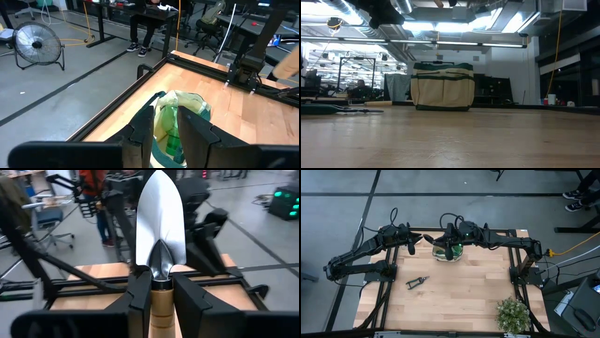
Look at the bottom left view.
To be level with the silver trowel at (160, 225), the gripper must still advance 0.8 cm.
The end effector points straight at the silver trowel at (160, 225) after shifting 0.3 cm left and 3.7 cm up.
